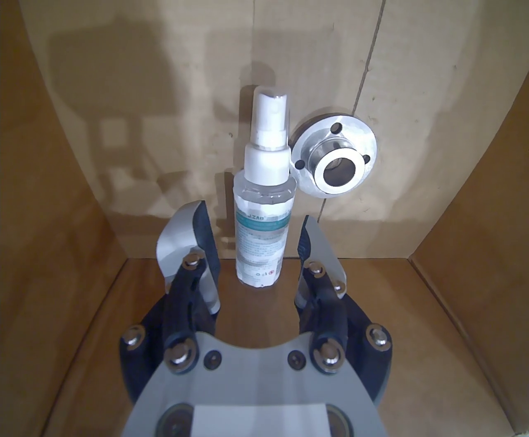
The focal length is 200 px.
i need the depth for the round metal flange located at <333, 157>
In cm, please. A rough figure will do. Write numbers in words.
Eleven centimetres

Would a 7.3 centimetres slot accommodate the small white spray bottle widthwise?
Yep

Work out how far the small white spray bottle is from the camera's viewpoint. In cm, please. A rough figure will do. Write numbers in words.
Eleven centimetres

